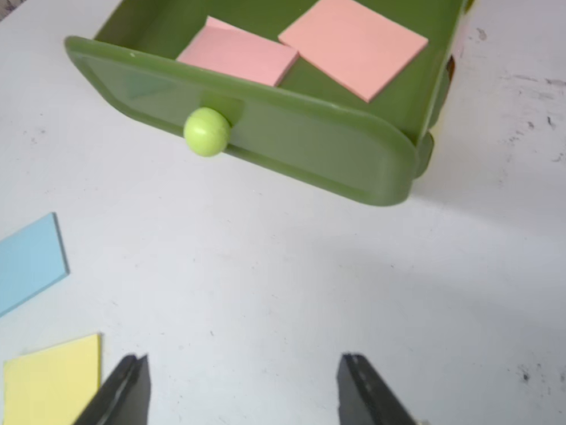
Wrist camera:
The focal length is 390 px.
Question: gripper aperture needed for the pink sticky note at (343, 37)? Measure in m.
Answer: 0.052 m

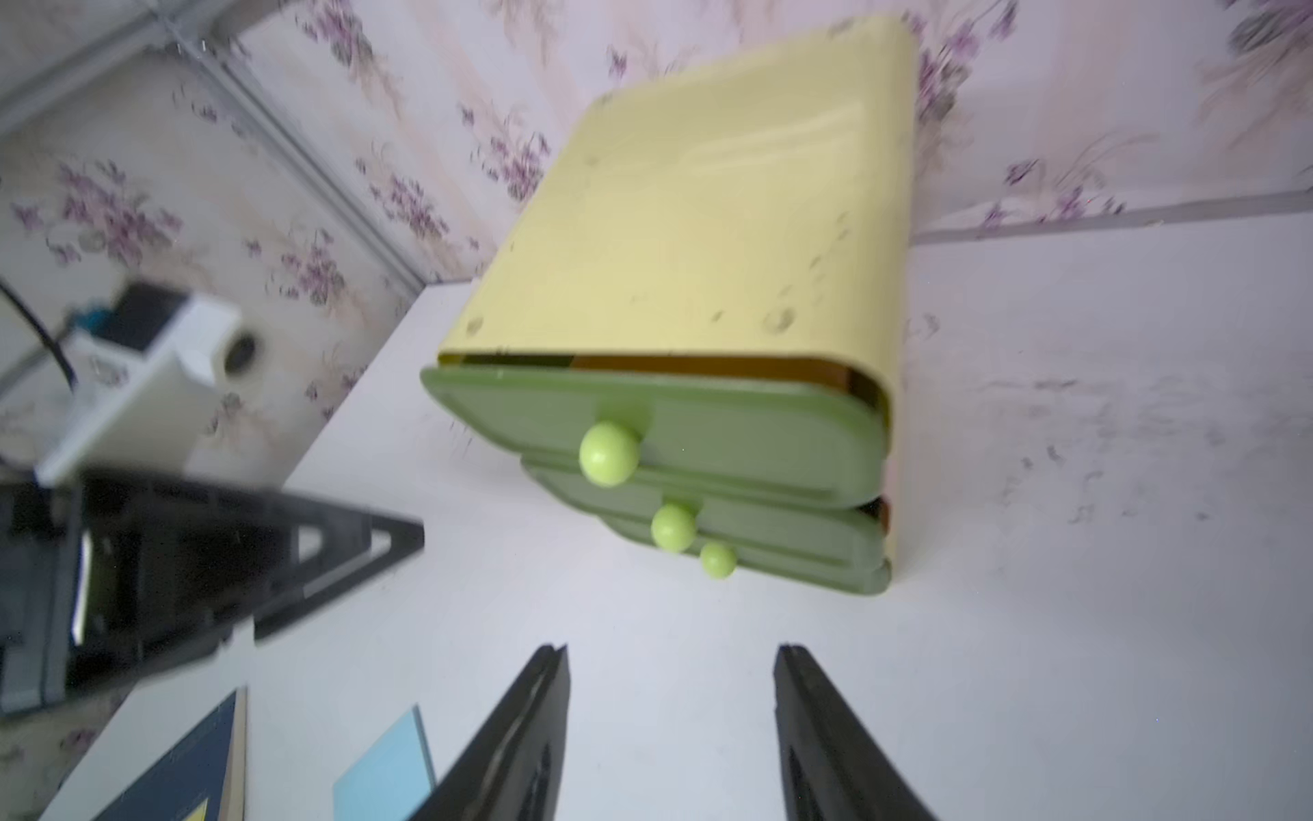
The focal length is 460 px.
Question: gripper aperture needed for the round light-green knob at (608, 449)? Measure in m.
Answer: 0.023 m

